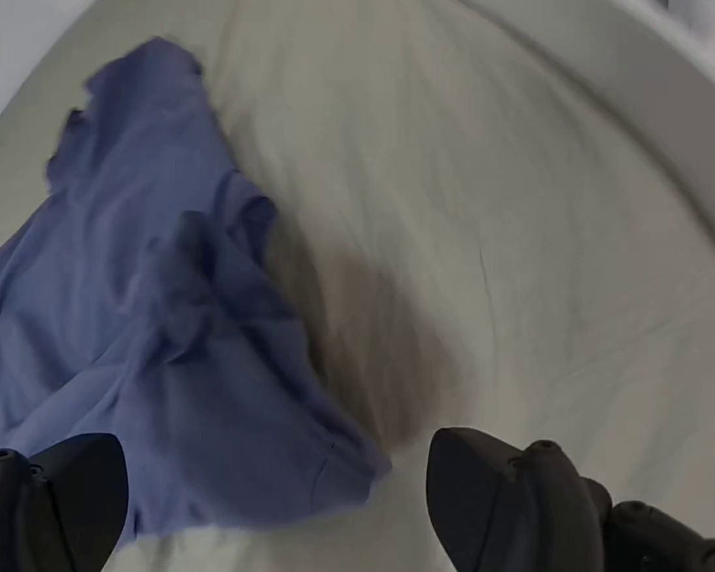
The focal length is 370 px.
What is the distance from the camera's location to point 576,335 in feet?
0.460

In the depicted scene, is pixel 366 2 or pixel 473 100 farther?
pixel 366 2

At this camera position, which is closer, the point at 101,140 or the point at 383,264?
the point at 383,264

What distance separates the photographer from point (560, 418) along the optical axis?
0.437ft

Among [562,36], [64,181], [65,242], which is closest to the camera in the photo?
[562,36]

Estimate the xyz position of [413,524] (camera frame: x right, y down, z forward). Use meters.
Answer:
(0.029, 0.099, 0.137)

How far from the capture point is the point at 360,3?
8.92 inches

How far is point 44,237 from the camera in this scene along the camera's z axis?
26.9cm

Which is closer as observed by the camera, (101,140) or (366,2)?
(366,2)

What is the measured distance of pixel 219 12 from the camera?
0.282 meters

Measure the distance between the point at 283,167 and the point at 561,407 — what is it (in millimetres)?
185

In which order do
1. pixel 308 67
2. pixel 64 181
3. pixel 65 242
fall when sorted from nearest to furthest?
pixel 308 67
pixel 65 242
pixel 64 181

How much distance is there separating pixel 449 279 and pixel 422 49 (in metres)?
0.145

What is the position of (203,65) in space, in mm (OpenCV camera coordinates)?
(-122, -190, 260)

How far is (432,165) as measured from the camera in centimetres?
17.8

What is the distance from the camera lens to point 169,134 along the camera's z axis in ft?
0.790

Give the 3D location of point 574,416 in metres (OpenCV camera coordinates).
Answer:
(0.090, 0.052, 0.132)

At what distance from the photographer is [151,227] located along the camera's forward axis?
22.1 cm

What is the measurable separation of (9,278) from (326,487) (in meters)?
0.381

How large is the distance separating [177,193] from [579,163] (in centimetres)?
23.6

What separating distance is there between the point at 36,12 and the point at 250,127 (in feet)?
2.943

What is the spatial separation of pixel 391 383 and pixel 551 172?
0.122m

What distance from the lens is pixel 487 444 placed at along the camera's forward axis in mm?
92
